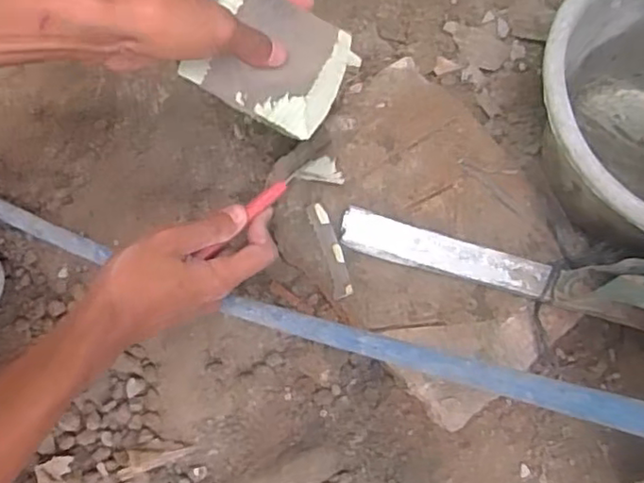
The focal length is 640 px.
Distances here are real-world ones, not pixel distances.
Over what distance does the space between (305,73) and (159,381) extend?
0.315 m

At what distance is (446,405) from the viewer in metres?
0.520

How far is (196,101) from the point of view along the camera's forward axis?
2.050ft

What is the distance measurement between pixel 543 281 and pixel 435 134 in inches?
6.16

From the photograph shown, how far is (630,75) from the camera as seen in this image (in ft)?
2.012

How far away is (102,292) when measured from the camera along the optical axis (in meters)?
0.428

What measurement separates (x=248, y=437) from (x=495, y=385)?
11.19 inches

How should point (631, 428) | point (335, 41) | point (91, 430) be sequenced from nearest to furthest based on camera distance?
1. point (631, 428)
2. point (335, 41)
3. point (91, 430)

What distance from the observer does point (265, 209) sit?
0.514 metres

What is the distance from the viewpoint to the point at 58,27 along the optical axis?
0.355 m

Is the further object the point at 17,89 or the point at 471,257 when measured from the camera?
the point at 17,89

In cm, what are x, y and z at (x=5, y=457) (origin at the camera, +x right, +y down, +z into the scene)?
(-17.7, 12.1, 35.7)

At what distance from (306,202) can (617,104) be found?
0.333 meters

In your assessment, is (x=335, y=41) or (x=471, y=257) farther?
(x=471, y=257)

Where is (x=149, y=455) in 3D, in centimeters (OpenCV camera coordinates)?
(-15.4, 19.1, 57.0)

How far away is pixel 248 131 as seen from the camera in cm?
62.1

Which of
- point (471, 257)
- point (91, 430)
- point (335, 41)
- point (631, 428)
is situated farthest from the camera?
point (91, 430)

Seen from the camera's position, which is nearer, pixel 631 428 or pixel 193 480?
pixel 631 428

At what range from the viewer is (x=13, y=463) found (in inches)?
14.25

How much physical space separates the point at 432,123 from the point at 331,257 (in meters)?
0.153

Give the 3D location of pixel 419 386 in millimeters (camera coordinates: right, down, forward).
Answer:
(80, 119, 523)

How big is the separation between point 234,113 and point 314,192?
0.463ft

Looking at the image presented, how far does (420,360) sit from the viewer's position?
42.6 centimetres
